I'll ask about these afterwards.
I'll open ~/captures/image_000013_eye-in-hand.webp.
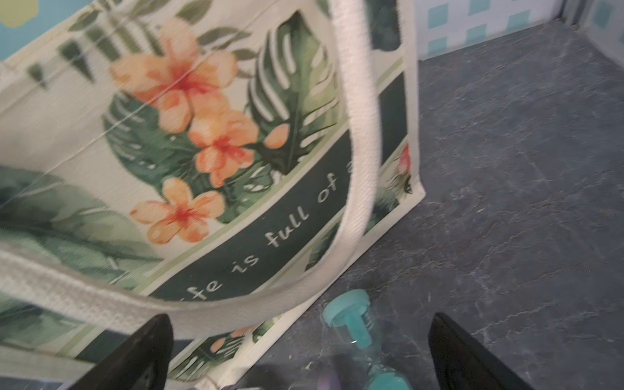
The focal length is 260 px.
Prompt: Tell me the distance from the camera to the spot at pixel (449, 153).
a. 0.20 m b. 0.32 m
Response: b.

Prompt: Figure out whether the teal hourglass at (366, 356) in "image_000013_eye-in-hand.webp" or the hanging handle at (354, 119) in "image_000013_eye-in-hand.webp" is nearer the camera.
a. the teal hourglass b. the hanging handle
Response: b.

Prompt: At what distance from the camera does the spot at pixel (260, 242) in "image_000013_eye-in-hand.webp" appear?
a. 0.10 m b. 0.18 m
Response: b.

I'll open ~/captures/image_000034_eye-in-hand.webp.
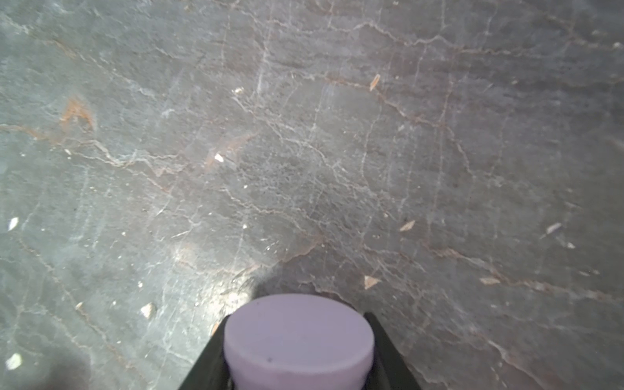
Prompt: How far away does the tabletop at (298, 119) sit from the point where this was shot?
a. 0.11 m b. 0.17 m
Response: a.

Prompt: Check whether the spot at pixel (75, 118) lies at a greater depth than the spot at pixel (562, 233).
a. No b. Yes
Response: b.

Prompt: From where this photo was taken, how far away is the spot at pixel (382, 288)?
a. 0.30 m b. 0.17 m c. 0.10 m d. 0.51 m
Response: c.

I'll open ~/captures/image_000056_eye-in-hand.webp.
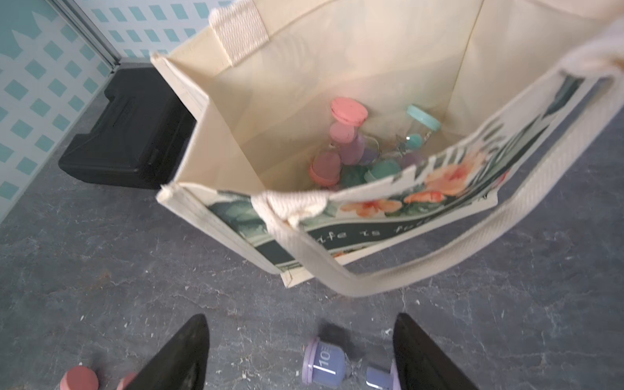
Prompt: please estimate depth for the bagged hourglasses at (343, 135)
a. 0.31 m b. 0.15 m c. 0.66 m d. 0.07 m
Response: a.

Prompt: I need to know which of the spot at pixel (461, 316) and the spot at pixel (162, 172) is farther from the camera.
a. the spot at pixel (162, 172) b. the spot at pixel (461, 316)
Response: a.

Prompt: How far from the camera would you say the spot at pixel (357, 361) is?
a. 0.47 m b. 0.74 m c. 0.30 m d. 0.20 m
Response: c.

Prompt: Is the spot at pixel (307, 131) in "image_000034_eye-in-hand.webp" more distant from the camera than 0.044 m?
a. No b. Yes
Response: b.

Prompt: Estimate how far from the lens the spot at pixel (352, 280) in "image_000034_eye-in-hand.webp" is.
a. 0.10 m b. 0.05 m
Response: a.

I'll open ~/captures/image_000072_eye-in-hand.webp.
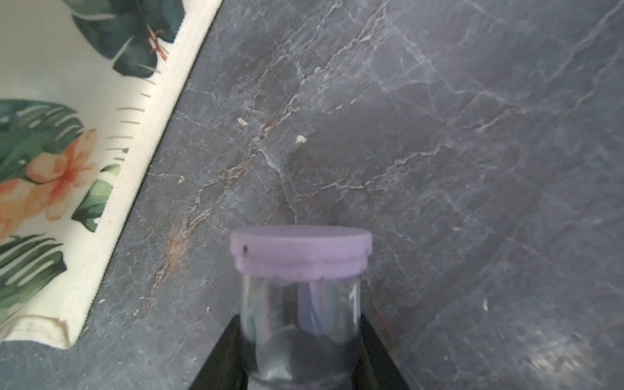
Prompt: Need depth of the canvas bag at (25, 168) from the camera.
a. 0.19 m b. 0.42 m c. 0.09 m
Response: c.

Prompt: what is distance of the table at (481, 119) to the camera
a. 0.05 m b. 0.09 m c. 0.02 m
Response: b.

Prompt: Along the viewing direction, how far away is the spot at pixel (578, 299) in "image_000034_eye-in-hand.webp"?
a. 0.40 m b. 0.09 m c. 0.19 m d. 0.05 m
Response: b.

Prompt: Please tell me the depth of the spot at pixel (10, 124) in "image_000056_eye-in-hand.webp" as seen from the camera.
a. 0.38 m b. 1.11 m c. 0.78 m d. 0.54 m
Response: d.

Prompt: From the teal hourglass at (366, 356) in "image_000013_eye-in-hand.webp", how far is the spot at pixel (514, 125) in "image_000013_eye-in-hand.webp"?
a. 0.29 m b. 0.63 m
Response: a.

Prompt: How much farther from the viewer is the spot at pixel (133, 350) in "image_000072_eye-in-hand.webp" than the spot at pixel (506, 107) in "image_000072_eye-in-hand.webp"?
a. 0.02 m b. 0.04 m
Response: b.

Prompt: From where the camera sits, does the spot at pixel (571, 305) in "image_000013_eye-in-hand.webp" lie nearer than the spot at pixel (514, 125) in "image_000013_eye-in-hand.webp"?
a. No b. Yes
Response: b.

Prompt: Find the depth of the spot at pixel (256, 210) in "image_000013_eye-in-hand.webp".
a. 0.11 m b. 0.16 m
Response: b.

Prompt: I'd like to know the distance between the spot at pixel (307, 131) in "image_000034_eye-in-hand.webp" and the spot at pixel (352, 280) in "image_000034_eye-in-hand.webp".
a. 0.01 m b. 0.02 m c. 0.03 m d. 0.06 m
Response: d.

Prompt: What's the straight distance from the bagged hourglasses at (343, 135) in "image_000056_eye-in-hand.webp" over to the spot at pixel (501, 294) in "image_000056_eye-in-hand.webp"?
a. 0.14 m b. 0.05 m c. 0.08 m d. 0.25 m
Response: d.

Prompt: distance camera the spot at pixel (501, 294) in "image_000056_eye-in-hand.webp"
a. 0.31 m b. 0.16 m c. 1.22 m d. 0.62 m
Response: a.

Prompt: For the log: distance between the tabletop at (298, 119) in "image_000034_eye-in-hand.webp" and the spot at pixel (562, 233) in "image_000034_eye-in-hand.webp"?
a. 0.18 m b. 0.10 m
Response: b.

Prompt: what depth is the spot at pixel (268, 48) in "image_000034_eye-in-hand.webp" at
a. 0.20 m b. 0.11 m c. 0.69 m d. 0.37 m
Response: b.

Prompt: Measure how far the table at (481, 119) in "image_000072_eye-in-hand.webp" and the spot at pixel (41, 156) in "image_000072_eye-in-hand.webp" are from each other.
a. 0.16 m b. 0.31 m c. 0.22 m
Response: a.

